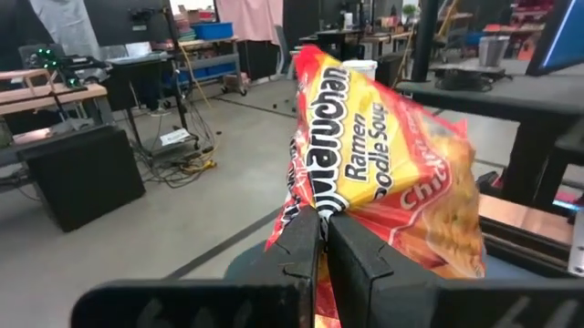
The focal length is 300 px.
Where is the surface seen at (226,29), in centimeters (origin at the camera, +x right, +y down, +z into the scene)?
(-101.6, -205.8, 440.3)

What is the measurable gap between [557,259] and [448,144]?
465mm

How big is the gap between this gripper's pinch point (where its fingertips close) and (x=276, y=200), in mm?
2096

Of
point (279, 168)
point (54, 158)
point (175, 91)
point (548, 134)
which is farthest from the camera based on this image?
point (175, 91)

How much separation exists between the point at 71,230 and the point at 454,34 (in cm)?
504.7

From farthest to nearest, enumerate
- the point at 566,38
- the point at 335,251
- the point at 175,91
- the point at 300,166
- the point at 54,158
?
the point at 175,91 → the point at 54,158 → the point at 566,38 → the point at 300,166 → the point at 335,251

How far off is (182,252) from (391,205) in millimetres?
1863

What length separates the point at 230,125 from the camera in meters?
3.784

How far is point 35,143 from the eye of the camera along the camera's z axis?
197.0 cm

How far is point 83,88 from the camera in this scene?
2.176 m

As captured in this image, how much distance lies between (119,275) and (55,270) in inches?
16.65

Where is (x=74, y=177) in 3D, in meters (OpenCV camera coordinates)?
(-1.459, 0.069, 1.938)

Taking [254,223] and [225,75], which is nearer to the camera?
[254,223]

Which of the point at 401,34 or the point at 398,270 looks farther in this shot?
the point at 401,34

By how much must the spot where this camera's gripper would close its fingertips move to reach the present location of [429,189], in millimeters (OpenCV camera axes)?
(45, -10, 10)

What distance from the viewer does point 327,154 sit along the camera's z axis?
111 mm

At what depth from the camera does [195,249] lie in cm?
178.5

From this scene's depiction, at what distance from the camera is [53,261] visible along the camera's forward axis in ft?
5.785

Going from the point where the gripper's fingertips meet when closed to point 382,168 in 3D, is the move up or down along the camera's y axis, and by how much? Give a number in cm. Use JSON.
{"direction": "up", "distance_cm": 1.9}

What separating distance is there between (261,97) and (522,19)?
141.99 inches

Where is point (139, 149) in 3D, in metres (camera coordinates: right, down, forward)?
(-1.487, -0.162, 2.813)

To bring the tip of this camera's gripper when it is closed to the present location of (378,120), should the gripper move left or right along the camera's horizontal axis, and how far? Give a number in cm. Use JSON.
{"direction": "right", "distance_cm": 2.6}

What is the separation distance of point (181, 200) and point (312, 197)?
7.742 feet

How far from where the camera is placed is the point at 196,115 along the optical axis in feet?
12.187

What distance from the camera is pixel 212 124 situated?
3852 millimetres

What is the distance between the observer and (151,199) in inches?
91.81

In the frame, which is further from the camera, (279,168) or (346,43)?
(346,43)
